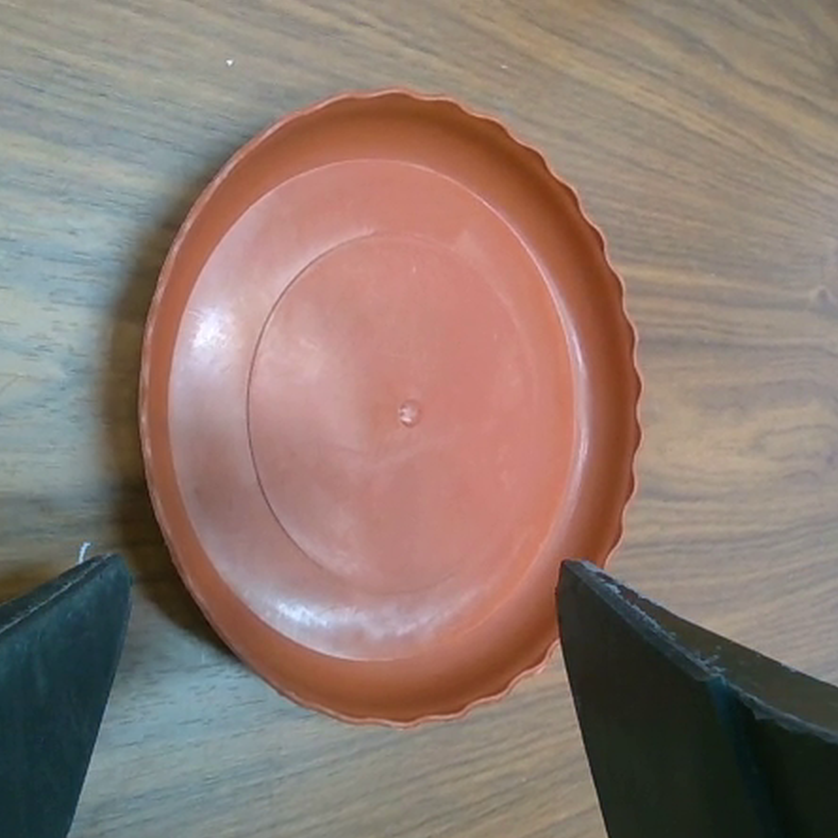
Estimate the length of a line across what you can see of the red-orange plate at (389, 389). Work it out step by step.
Actual size ≈ 16.9 cm
Edge pixels: (378, 721), (400, 93)
Apparent size = √((400 − 378)² + (721 − 93)²) = 628 px
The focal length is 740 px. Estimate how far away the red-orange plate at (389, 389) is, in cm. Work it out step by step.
Distance = focal length × actual size ÷ apparent size = 740 × 16.9 ÷ 628 = 19.9 cm
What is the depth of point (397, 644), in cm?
22.1
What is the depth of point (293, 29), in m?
0.20
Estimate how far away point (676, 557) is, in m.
0.30
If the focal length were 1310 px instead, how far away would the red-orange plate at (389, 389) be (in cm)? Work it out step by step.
Distance = focal length × actual size ÷ apparent size = 1310 × 16.9 ÷ 628 = 35.3 cm
